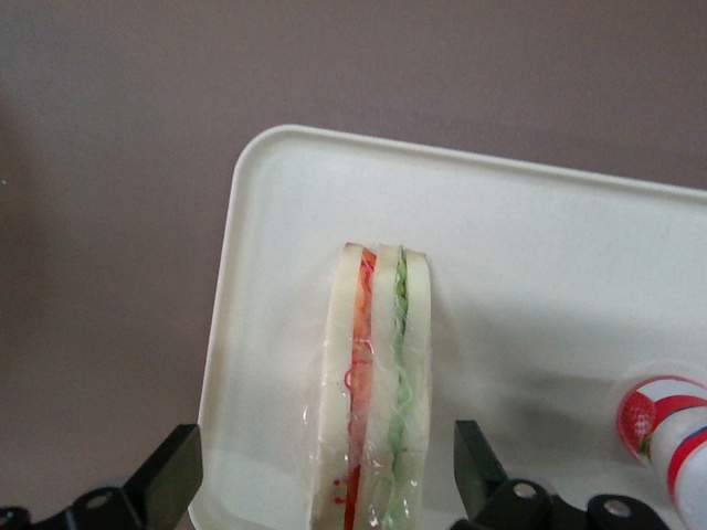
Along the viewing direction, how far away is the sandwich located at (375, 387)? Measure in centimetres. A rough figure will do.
18
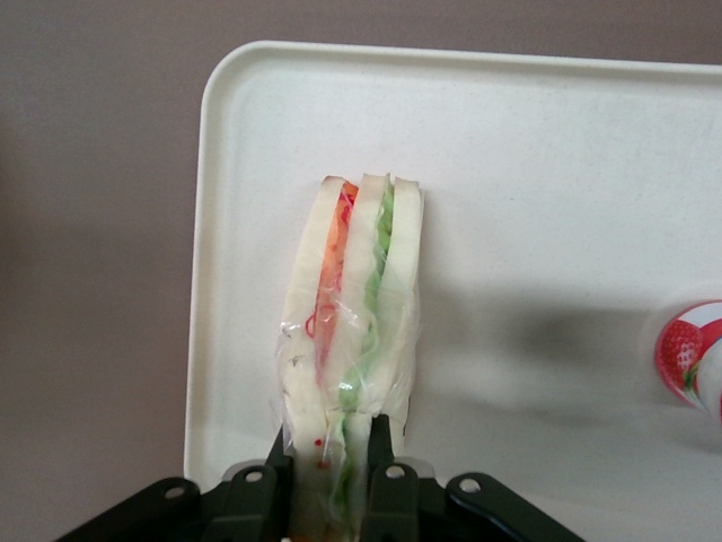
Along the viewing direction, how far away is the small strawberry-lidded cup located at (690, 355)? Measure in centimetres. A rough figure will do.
17
